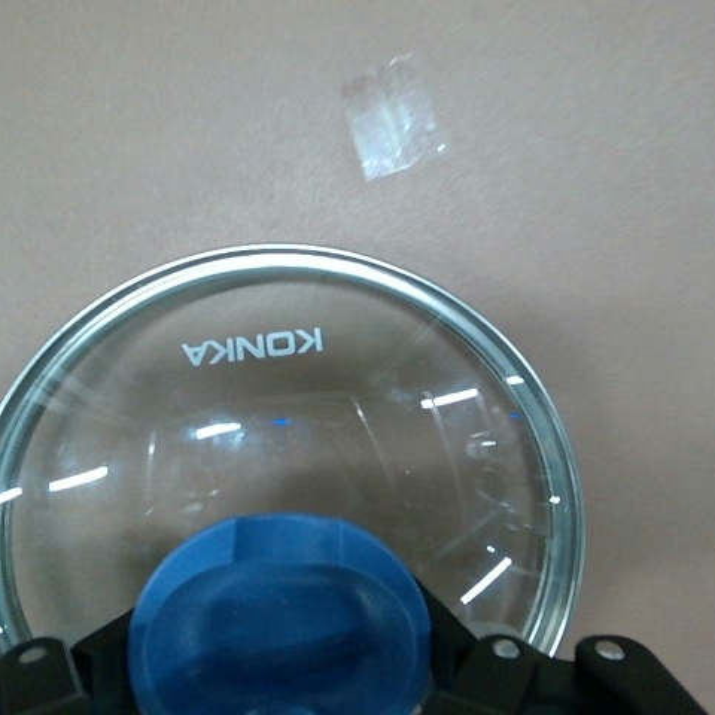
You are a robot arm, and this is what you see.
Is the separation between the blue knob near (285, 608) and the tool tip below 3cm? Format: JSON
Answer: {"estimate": false}
